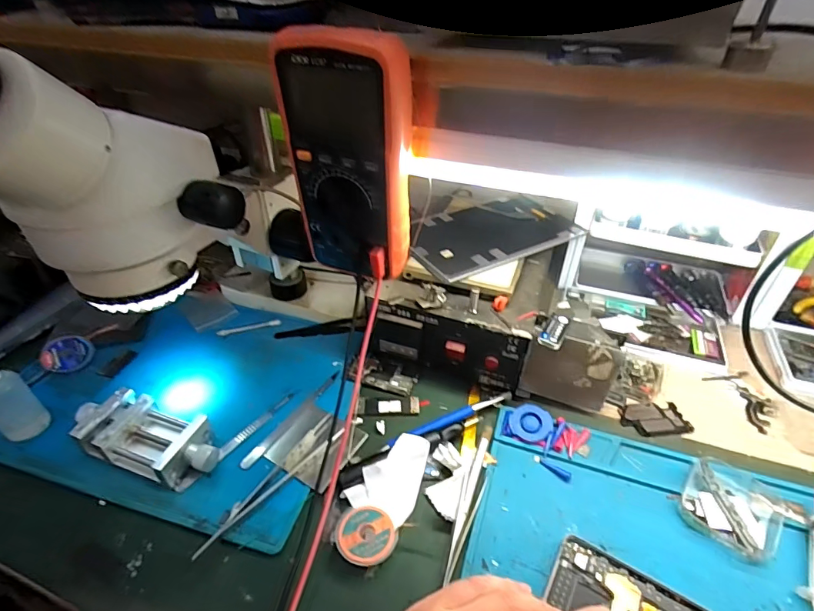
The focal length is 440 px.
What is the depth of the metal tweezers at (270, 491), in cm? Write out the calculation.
Opposite edges: (191, 560), (334, 425)
Real size parallel to the image plane ≈ 16.4 cm
Apparent size = √((334 − 191)² + (560 − 425)²) = 197 px
Distance from the camera = focal length × real size ÷ apparent size = 440 × 16.4 ÷ 197 = 36.6 cm
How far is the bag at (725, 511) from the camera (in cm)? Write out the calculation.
Opposite edges: (685, 482), (779, 537)
Real size parallel to the image plane ≈ 8.7 cm
Apparent size = √((779 − 685)² + (537 − 482)²) = 109 px
Distance from the camera = focal length × real size ÷ apparent size = 440 × 8.7 ÷ 109 = 35.1 cm
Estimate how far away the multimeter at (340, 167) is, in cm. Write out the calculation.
Opposite edges: (340, 26), (340, 270)
Real size parallel to the image plane ≈ 18.1 cm
Apparent size = 270 − 26 = 244 px
Distance from the camera = focal length × real size ÷ apparent size = 440 × 18.1 ÷ 244 = 32.6 cm
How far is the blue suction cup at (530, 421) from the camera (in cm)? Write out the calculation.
Opposite edges: (506, 424), (554, 424)
Real size parallel to the image plane ≈ 4.5 cm
Apparent size = 554 − 506 = 48 px
Distance from the camera = focal length × real size ÷ apparent size = 440 × 4.5 ÷ 48 = 41.2 cm
